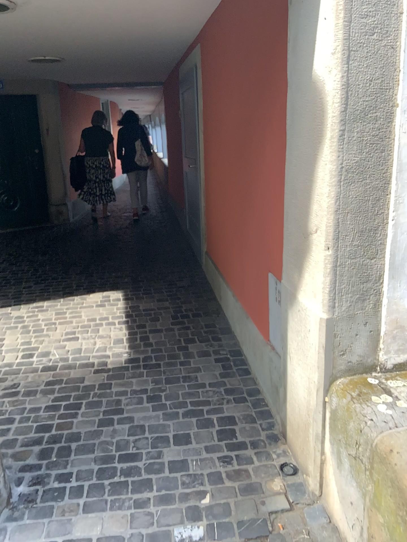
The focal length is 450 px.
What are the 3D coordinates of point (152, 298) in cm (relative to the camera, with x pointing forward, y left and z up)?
(394, 43, -29)

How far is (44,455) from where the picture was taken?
210 cm

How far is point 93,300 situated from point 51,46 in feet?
7.50

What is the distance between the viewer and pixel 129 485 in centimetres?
192

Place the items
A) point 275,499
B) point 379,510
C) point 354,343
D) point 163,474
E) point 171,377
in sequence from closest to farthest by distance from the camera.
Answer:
1. point 379,510
2. point 354,343
3. point 275,499
4. point 163,474
5. point 171,377

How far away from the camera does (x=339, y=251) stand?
1513 mm

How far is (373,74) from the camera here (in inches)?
54.2

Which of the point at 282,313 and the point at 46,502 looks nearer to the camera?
the point at 46,502

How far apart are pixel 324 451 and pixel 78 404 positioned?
4.53ft

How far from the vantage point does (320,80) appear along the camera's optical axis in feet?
4.85

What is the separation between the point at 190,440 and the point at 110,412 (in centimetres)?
48

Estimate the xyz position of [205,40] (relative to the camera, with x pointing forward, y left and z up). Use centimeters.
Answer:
(357, -2, 177)

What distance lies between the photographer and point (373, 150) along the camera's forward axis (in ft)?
4.73

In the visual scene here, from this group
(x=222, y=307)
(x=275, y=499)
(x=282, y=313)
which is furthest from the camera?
(x=222, y=307)

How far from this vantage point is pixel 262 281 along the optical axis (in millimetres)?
2367

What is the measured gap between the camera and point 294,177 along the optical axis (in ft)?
5.73

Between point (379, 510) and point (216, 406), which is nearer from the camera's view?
point (379, 510)

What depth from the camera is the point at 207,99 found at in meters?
3.69

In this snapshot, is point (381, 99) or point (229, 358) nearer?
point (381, 99)

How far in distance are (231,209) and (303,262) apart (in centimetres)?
148

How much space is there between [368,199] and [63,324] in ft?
8.68

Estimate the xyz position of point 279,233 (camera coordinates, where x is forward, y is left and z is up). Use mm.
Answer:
(2105, -357, 149)

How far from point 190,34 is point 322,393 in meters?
3.28
